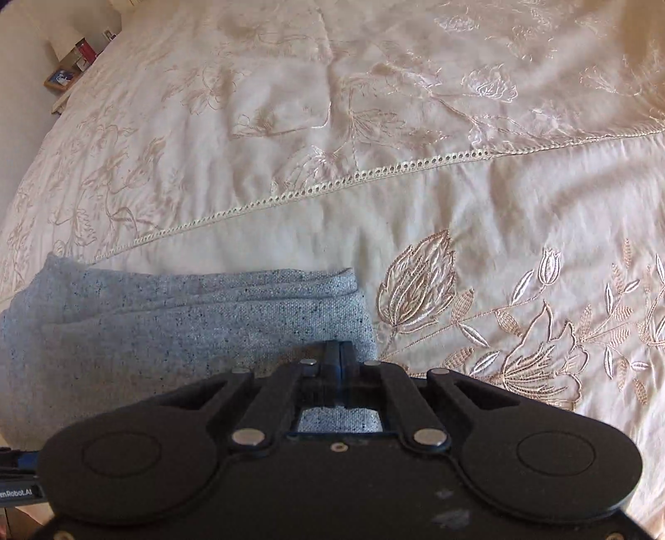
closest to cam between the spot at (89, 204) and the spot at (272, 291)?
=> spot at (272, 291)
closest to cam between the spot at (361, 312) and the spot at (374, 28)?
=> spot at (361, 312)
closest to cam between the spot at (341, 68) and the spot at (550, 203)?
=> spot at (550, 203)
So how far is the spot at (374, 28) from the spot at (89, 204) (centimeters)? Just the number.
=> 37.3
Tell me the distance from the camera to the spot at (474, 360). (in centimeters) Just the number.
=> 13.1
Length of the straight line joining the spot at (272, 291) and the spot at (361, 312) (centimeters)? Just the number.
=> 4.4
